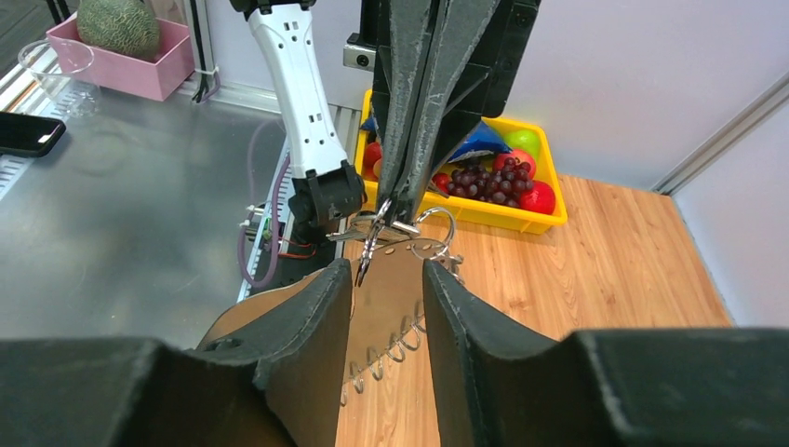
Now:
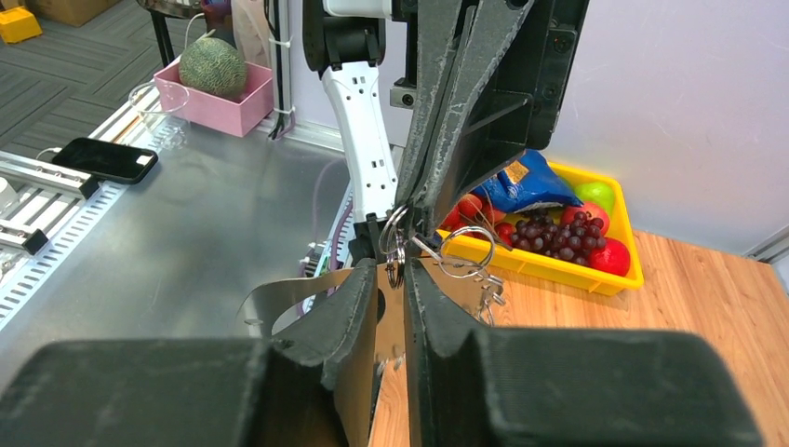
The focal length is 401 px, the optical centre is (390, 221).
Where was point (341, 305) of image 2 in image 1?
on the gripper
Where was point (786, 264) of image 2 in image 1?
[682, 195]
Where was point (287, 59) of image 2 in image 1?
[205, 14]
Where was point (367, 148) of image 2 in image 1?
[303, 101]
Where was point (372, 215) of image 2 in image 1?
[312, 171]
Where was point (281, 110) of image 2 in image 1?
[203, 71]
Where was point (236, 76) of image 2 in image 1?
[148, 34]
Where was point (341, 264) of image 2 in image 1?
[282, 225]
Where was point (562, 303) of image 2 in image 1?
[497, 244]
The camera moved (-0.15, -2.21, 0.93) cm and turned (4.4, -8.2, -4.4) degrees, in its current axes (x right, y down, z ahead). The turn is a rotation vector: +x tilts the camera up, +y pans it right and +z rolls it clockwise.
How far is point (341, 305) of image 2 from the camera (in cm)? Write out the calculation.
In image 1: it moves with the camera, so can't triangulate
Estimated depth ≈ 9.8 cm
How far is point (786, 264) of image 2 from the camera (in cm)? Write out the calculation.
In image 1: (682, 195)
Lens distortion: small
With the camera's turn undone = (682, 195) rotated by (-4.4, 8.2, 4.4) degrees = (781, 252)
Shift in y = 252 - 264 = -12 px
Pixels from centre = 252 - 221 = 31 px
Depth = (focal length × move down - pixels from centre × move ahead) / shift = (401 × (-2.21) - 31 × 0.93) / (-12) = (-886.21 - 28.83) / (-12) = -915.04 / (-12) = 76.3 cm
